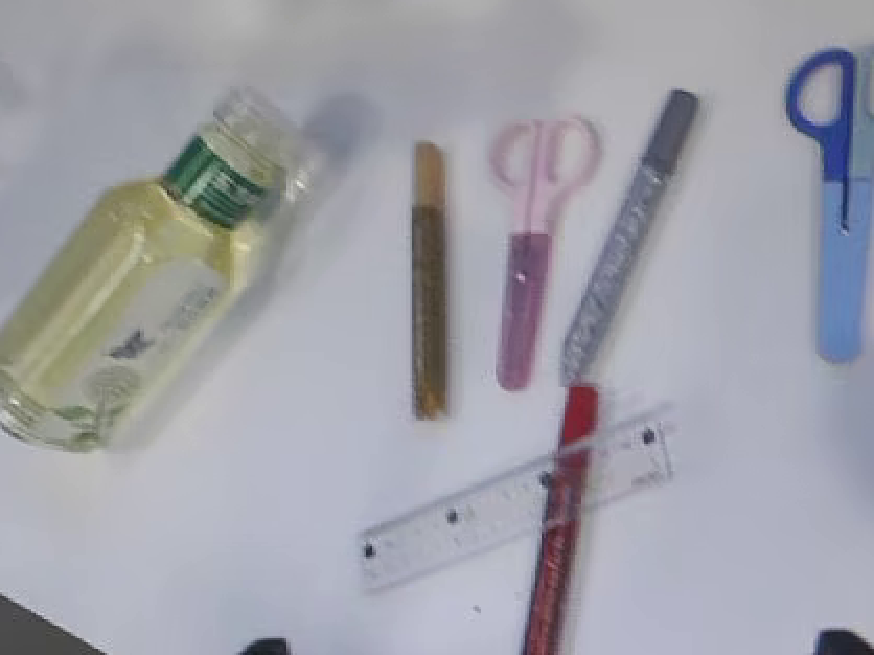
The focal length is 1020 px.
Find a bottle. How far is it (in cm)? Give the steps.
Pixel: (164, 252)
Edges: (13, 434), (281, 113)
Size in the image = sqrt((281 - 13)^2 + (434 - 113)^2) = 418 px
True size ≈ 20.7 cm
Distance from the camera = focal length * true size / size in the image = 1020 * 20.7 / 418 = 50.5 cm
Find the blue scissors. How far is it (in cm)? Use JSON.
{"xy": [852, 137], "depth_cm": 39.0}
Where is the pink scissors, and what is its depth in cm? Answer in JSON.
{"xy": [536, 183], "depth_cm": 45.9}
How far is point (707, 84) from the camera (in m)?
0.43
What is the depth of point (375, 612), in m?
0.46
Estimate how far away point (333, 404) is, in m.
0.49
